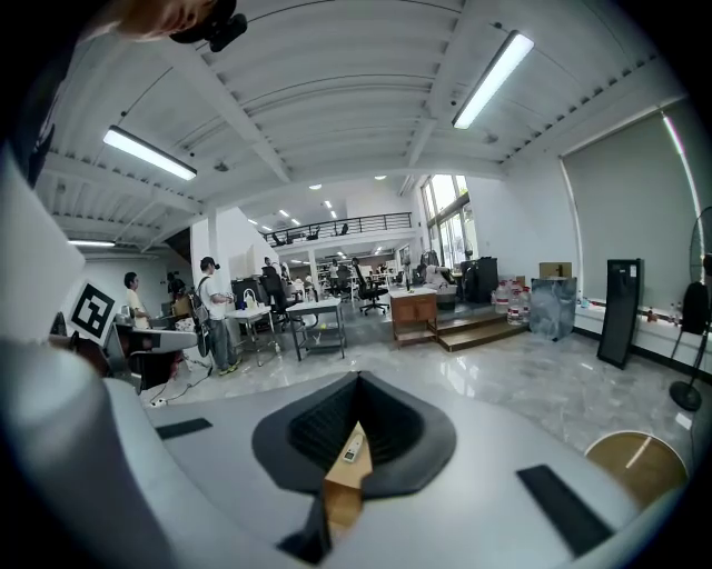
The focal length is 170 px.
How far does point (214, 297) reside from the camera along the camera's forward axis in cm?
183.6

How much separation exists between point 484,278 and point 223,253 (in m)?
4.88

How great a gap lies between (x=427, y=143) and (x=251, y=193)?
2873 millimetres

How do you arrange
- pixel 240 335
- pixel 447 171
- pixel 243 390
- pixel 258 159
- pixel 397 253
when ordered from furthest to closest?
pixel 397 253 > pixel 240 335 > pixel 447 171 > pixel 258 159 > pixel 243 390

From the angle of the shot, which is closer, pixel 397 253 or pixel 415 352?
pixel 415 352

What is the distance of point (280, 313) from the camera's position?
9.208 feet

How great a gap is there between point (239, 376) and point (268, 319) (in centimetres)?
97.8

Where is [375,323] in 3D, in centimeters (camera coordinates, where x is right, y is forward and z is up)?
(25.7, 263.8, -57.4)

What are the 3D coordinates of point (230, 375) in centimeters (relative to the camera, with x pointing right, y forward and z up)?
(-180.0, 186.3, -122.1)

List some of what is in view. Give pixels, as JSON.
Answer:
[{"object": "table", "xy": [347, 468]}]

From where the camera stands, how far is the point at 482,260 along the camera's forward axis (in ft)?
9.15

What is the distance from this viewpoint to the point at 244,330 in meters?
2.77

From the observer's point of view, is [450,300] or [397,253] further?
[397,253]

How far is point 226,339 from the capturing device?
2086 mm

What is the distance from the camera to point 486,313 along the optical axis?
2451mm

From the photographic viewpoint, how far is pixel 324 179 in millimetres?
2314

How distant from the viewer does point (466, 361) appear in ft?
5.46

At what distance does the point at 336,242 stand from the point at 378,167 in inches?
144.43
